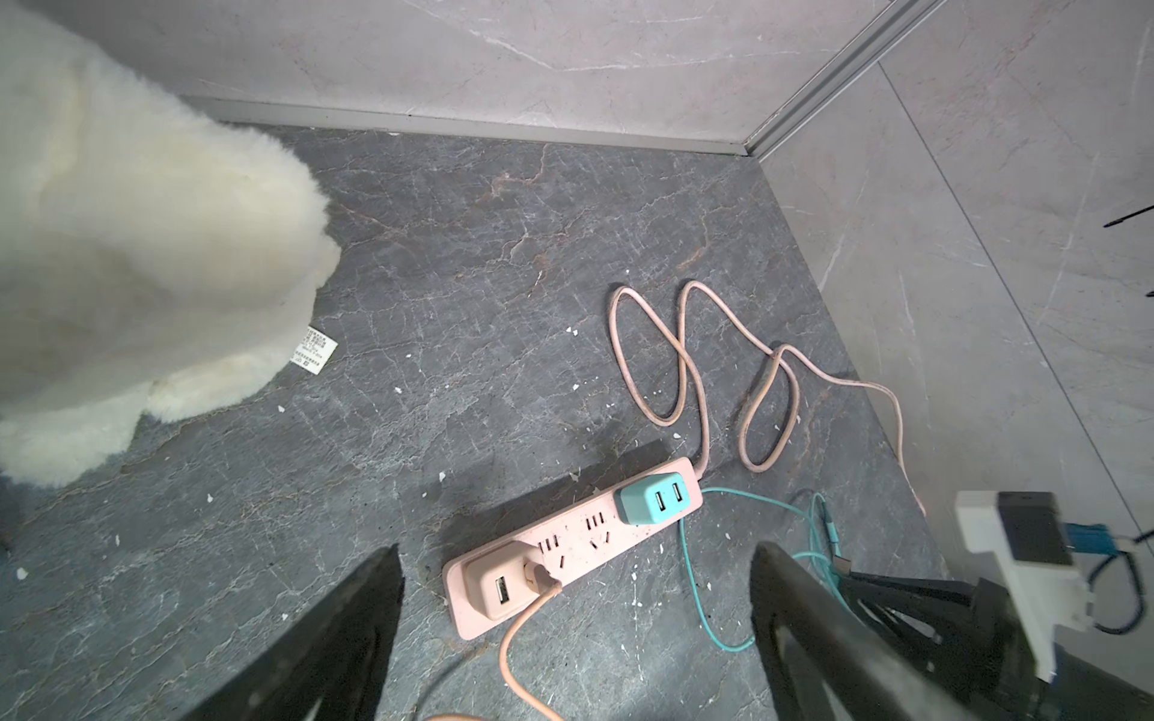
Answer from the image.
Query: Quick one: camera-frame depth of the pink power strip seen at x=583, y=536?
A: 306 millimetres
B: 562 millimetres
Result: A
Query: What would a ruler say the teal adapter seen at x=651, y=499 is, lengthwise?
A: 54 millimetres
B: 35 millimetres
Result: A
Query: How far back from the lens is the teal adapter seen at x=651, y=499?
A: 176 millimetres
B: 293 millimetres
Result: B
